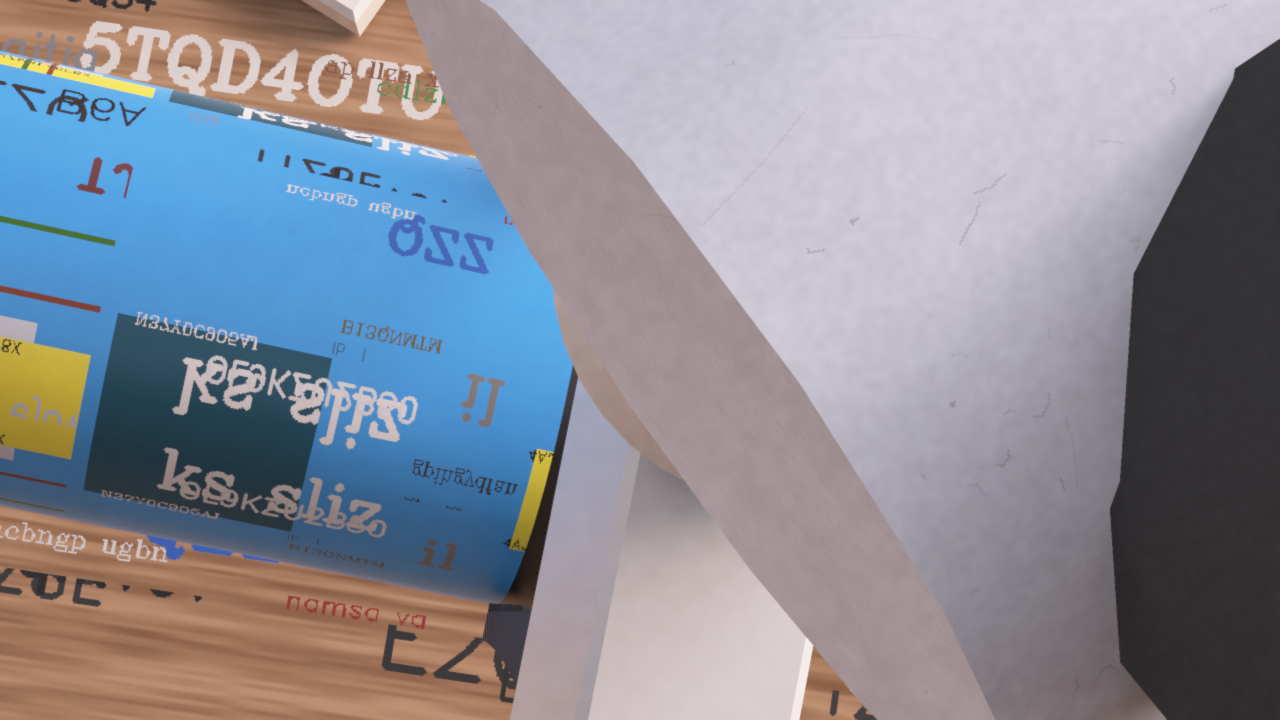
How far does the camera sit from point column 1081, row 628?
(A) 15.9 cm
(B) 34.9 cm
(A) 15.9 cm
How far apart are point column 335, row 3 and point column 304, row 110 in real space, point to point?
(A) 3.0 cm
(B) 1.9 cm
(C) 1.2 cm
(A) 3.0 cm
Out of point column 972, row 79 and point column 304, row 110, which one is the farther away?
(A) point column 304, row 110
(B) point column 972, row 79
(A) point column 304, row 110
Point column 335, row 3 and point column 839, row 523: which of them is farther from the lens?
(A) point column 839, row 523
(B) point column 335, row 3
(B) point column 335, row 3
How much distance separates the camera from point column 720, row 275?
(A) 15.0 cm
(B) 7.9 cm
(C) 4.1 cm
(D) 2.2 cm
(A) 15.0 cm
